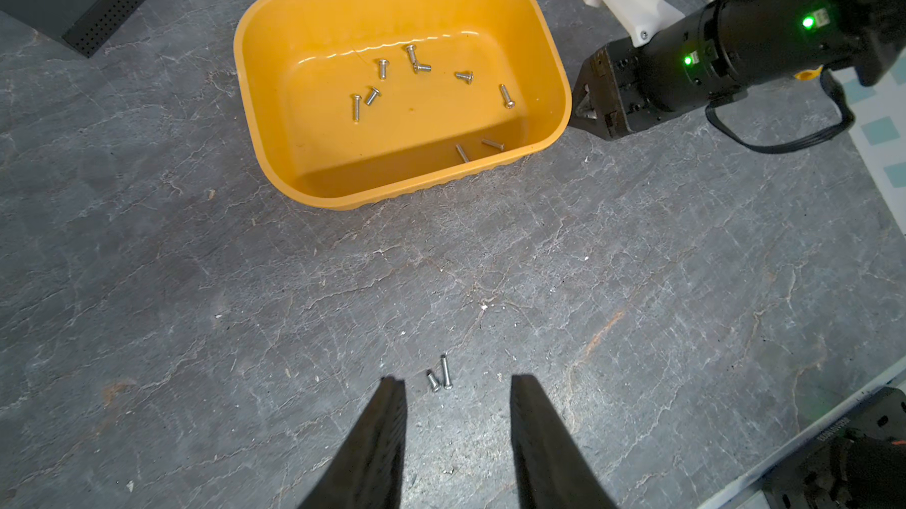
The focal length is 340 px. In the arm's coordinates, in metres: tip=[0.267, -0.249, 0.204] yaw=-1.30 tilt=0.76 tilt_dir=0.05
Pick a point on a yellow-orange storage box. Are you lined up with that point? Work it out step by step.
Yellow-orange storage box: at (258, 86)
Going straight down, the gripper lands at: (405, 338)
Error right in the picture ~ -0.117 m
Error up in the picture ~ 0.172 m
Picture right, in the arm's axes = (cos(yaw), sin(yaw)) = (cos(-1.30), sin(-1.30)) = (0.267, -0.964)
Picture up, in the arm's axes = (-sin(yaw), cos(yaw)) = (0.964, 0.267)
Move = error right * picture right + error up * picture up = -0.117 * (0.267, -0.964) + 0.172 * (0.964, 0.267) = (0.135, 0.159) m
Target = tip + move = (0.267, -0.249) + (0.135, 0.159) = (0.402, -0.090) m
Distance to move = sqrt(0.135**2 + 0.159**2) = 0.209 m
Lined up (within 0.02 m)? 0.209 >= 0.02, so no
